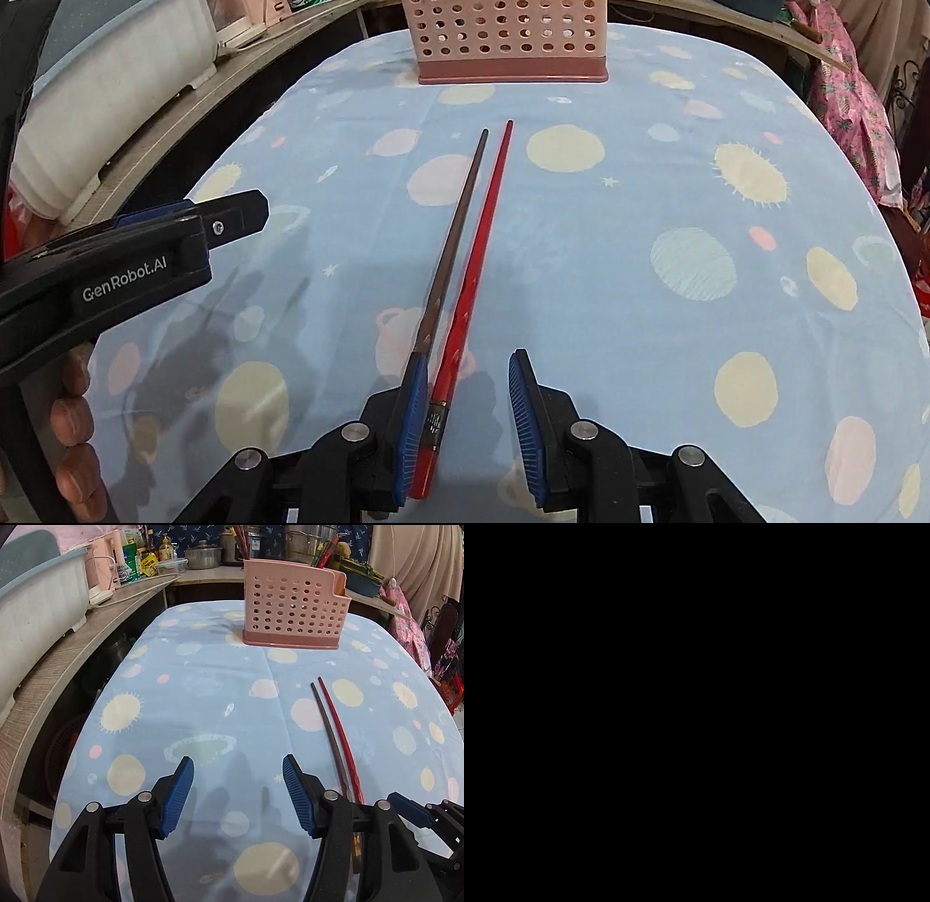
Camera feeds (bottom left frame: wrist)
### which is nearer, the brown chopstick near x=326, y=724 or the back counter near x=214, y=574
brown chopstick

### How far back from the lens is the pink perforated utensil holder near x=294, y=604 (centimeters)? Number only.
25.1

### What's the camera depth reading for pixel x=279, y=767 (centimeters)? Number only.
17.8

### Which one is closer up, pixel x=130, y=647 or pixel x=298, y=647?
pixel x=298, y=647

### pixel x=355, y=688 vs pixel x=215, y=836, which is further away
pixel x=355, y=688

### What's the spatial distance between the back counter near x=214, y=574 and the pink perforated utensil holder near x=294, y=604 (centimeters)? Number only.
55.2

